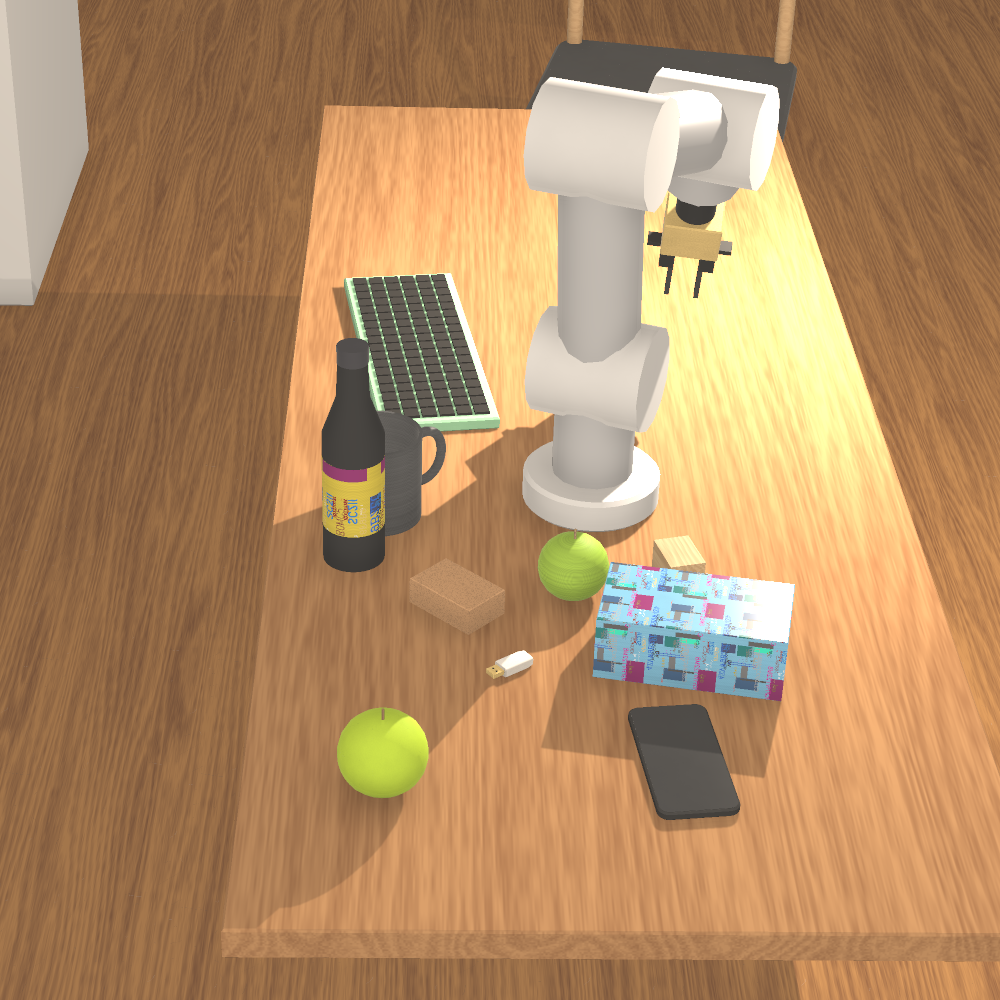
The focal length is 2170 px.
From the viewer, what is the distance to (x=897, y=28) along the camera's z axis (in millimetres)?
5456

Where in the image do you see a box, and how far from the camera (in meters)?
[457,596], 2.013 meters

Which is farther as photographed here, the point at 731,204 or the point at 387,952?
the point at 731,204

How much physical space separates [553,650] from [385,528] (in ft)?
0.812

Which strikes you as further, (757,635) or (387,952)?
(757,635)

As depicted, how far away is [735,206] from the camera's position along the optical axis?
9.360ft

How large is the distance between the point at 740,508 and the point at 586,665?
32.4 cm

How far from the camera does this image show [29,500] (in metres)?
3.445

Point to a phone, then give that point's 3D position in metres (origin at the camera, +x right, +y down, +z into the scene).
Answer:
(683, 762), at (0.156, 0.223, 1.846)

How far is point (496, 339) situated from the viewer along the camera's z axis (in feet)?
8.244

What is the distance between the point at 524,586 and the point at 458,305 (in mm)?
571

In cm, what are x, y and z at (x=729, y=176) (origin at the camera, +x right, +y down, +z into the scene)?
(22.8, -32.1, 215.5)

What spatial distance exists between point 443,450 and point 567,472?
0.421 feet

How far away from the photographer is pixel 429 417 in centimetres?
232.5

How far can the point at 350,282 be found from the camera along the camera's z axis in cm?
259.7

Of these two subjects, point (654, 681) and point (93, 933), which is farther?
point (93, 933)

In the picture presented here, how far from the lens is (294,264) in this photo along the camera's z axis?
420.1 cm

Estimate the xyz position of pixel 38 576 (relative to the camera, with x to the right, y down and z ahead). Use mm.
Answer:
(-694, 115, 3263)

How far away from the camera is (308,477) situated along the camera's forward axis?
2.240 metres
